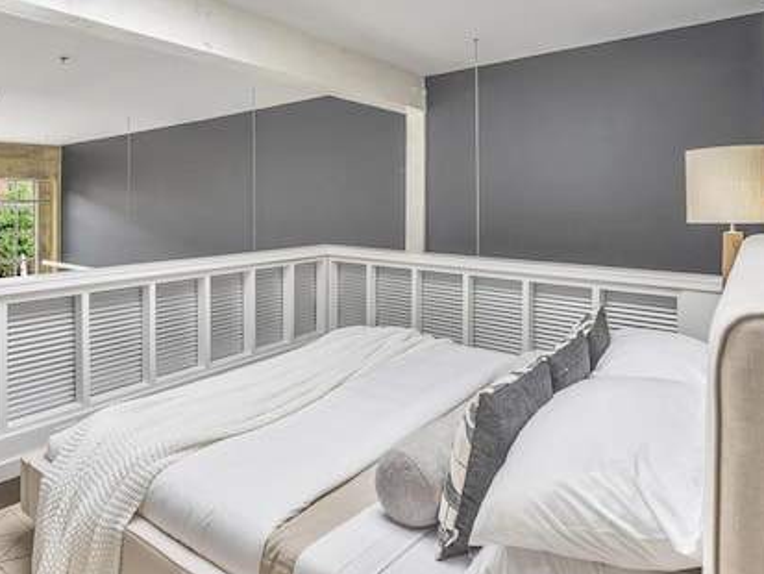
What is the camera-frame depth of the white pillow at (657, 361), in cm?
181.3
